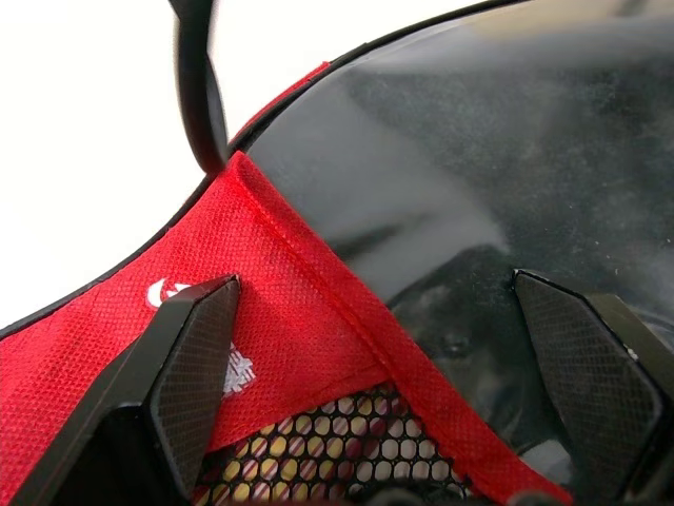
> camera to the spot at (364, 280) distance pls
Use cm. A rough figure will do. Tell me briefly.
The range from the camera to the spot at (364, 280) is 10 cm.
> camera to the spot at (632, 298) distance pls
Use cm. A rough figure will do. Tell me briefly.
The range from the camera to the spot at (632, 298) is 10 cm.
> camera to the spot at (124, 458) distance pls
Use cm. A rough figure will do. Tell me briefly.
The range from the camera to the spot at (124, 458) is 6 cm.
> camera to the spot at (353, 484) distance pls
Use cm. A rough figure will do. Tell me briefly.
The range from the camera to the spot at (353, 484) is 9 cm.
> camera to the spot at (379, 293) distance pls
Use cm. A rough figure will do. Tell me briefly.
The range from the camera to the spot at (379, 293) is 10 cm.
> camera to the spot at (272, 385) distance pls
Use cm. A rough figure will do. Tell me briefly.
The range from the camera to the spot at (272, 385) is 9 cm.
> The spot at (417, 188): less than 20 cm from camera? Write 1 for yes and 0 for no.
1
